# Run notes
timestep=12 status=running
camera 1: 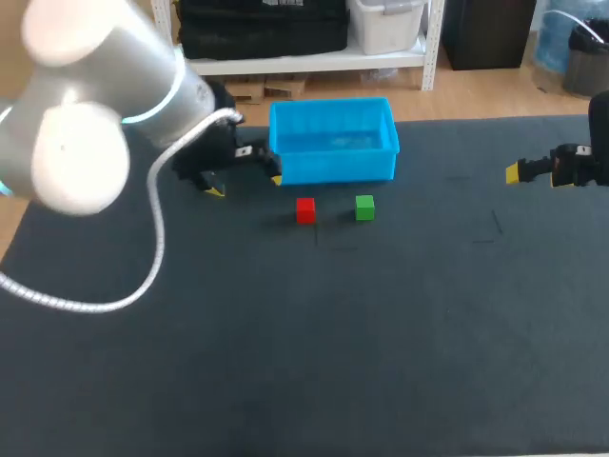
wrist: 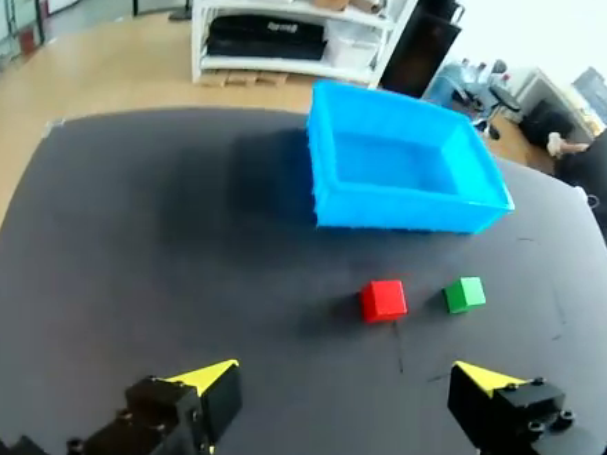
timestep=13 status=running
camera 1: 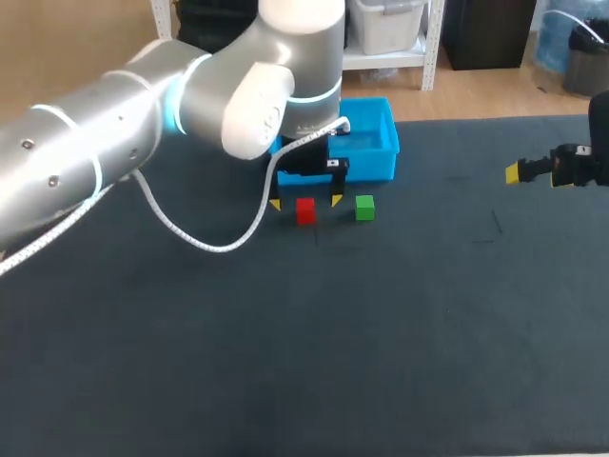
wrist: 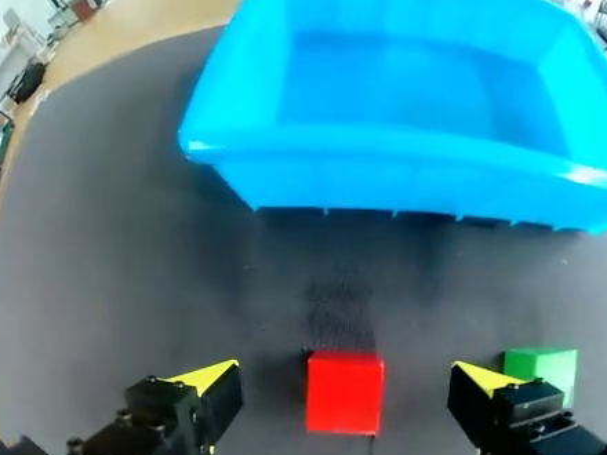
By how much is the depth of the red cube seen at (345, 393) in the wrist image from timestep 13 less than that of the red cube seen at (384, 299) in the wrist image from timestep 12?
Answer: 13.9 cm
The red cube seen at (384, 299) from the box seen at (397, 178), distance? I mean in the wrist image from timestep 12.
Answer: 17.3 cm
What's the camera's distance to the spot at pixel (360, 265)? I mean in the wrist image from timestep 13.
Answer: 13.7 cm
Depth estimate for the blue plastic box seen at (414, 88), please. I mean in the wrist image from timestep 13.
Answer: 15.9 cm
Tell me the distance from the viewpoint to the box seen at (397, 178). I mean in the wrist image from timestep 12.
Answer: 34.5 cm
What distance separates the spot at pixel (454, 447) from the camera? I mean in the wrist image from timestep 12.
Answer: 18.8 cm
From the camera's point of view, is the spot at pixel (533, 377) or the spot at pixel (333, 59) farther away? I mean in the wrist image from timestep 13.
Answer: the spot at pixel (333, 59)
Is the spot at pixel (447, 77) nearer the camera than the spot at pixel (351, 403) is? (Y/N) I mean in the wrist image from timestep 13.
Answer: N
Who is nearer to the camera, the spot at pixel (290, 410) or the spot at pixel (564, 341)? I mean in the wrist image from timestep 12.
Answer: the spot at pixel (290, 410)
